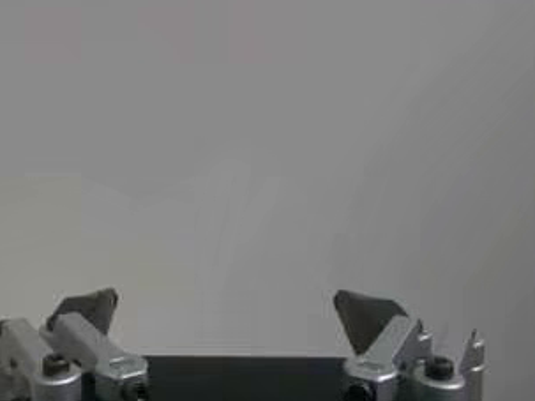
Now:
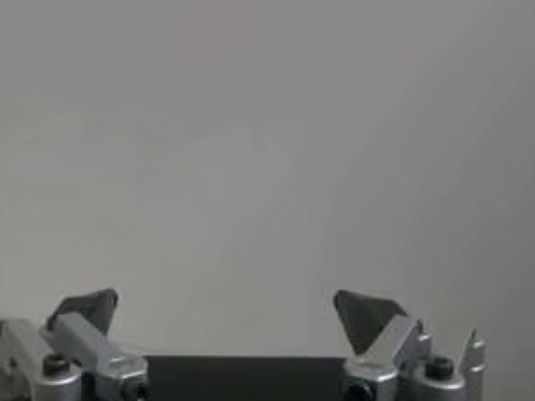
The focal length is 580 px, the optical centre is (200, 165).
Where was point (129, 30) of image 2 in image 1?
[119, 65]
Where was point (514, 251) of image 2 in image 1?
[521, 263]
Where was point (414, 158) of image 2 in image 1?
[413, 176]
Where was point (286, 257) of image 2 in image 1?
[292, 283]
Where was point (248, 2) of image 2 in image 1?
[236, 30]
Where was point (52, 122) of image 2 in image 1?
[46, 162]
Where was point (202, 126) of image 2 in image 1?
[198, 157]
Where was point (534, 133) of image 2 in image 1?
[531, 143]
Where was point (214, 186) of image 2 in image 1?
[214, 216]
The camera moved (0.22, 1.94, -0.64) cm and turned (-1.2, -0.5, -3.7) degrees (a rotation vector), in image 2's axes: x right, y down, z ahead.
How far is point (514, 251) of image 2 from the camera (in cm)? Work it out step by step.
Same point in image 1: (521, 263)
Lens distortion: small
Corrected for the turn = (521, 263) rotated by (1.2, 0.5, 3.7) degrees = (520, 272)
Parallax in y = 272 - 251 = 21 px
Pixels from centre = 272 - 165 = 107 px
Depth = (focal length * move down - pixels from centre * move ahead) / parallax = (580 * 1.94 - 107 * (-0.64)) / 21 = (1125.2 - (-68.48)) / 21 = 1193.68 / 21 = 56.8 cm
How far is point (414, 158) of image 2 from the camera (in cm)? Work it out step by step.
Same point in image 1: (413, 176)
Lens distortion: small
Corrected for the turn = (413, 176) rotated by (1.2, 0.5, 3.7) degrees = (418, 178)
Parallax in y = 178 - 158 = 20 px
Pixels from centre = 178 - 165 = 13 px
Depth = (focal length * move down - pixels from centre * move ahead) / parallax = (580 * 1.94 - 13 * (-0.64)) / 20 = (1125.2 - (-8.32)) / 20 = 1133.52 / 20 = 56.7 cm
